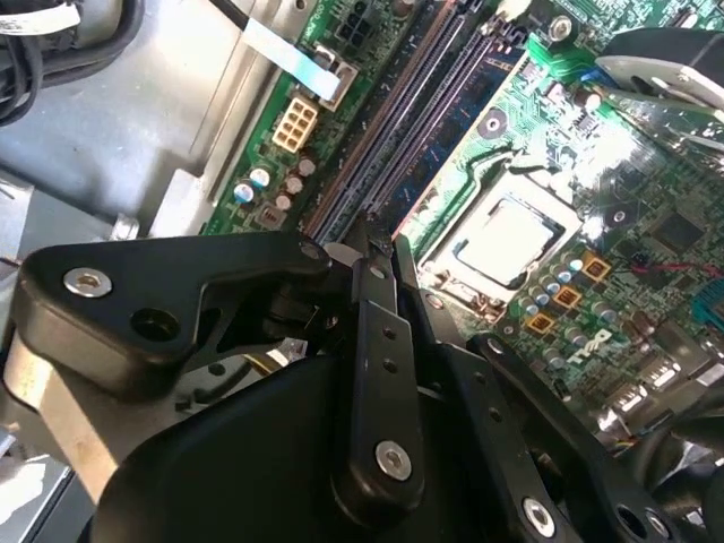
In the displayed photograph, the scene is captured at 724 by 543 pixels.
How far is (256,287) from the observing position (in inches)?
3.87

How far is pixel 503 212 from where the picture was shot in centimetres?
19.4

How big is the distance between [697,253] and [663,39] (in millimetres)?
134

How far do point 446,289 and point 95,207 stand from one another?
0.17 m

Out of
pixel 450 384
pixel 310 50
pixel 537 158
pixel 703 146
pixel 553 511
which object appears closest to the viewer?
pixel 553 511

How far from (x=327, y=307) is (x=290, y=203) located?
0.08m

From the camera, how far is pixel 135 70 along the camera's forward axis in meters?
0.18

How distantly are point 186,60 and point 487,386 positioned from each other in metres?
0.17

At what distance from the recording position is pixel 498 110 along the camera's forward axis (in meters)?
0.18

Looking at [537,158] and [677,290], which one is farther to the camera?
[677,290]

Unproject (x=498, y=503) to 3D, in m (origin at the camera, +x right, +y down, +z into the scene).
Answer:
(0.020, 0.034, 0.065)

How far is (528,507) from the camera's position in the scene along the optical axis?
0.214 ft

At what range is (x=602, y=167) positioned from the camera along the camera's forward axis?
190 mm

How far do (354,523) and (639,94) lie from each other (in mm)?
147

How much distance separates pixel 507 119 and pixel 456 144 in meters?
0.03

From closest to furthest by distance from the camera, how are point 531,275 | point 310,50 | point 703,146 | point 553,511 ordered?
point 553,511 < point 703,146 < point 310,50 < point 531,275

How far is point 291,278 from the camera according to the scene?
103mm

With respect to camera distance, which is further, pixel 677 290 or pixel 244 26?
pixel 677 290

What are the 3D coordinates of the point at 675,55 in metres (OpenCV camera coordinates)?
(0.080, -0.055, 0.113)

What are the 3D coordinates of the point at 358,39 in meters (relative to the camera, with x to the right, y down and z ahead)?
(-0.001, -0.080, 0.153)

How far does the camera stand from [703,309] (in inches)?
8.63

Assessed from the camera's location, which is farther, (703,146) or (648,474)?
(648,474)

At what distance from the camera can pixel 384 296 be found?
11.1 centimetres
